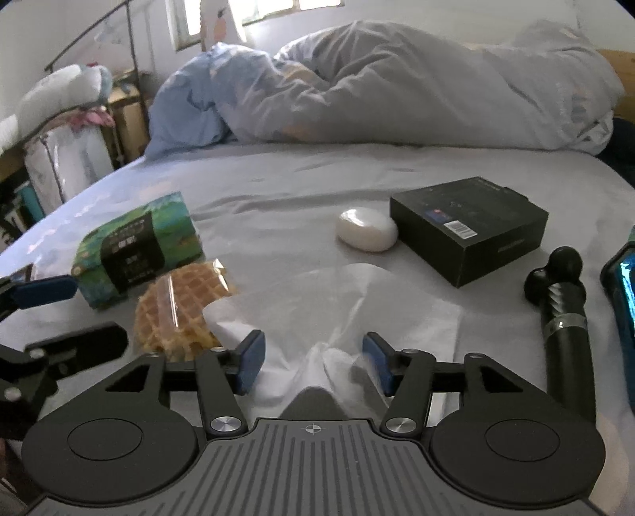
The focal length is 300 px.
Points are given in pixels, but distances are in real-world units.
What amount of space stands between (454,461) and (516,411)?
0.024 m

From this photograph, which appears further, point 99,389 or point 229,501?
point 99,389

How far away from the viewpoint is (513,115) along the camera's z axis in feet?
1.559

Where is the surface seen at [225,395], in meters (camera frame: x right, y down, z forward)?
(-0.023, 0.032, 0.067)

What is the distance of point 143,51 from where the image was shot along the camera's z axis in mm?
1142

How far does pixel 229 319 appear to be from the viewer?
0.146 m

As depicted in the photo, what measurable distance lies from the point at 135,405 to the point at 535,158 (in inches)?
28.21

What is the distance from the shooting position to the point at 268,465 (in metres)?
0.044

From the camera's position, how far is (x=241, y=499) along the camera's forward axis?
0.036 m

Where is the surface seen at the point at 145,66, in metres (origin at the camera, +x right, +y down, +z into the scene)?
(-0.988, -1.147, 1.194)

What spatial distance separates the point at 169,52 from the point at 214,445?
1.796 m

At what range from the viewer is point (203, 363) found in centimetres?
8.1

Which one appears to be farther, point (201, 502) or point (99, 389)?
point (99, 389)

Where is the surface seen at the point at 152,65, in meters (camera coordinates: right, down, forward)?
(-0.925, -1.134, 1.187)

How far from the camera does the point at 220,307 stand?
14.9 centimetres

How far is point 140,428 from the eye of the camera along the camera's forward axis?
0.047 meters

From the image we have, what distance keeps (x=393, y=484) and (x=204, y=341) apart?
0.134 m

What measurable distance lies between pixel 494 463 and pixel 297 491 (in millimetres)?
36

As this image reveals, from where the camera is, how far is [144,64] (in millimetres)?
1184
